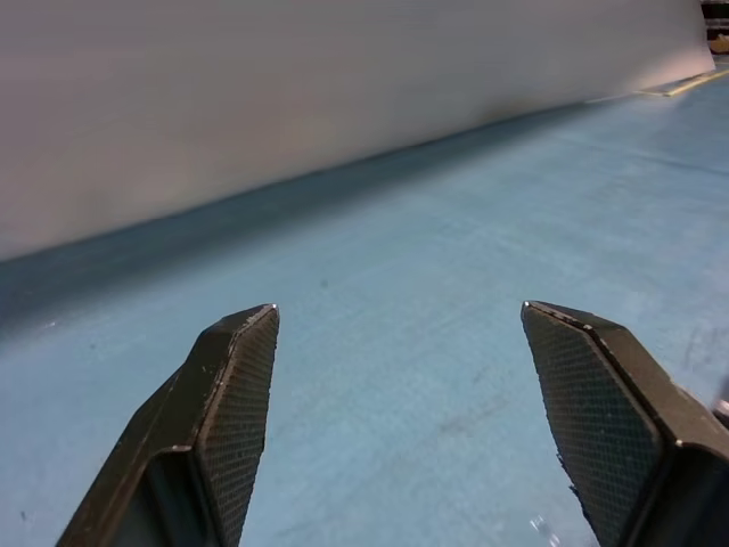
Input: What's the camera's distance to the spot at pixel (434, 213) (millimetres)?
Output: ~443 mm.
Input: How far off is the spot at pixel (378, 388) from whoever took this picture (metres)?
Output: ~0.257 m.
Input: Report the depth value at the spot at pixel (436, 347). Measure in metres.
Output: ~0.279 m.
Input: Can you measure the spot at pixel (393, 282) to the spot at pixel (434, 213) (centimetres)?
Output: ~12.5 cm.
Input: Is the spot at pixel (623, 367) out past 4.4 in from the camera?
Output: No.
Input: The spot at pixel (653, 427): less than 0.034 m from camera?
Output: No.
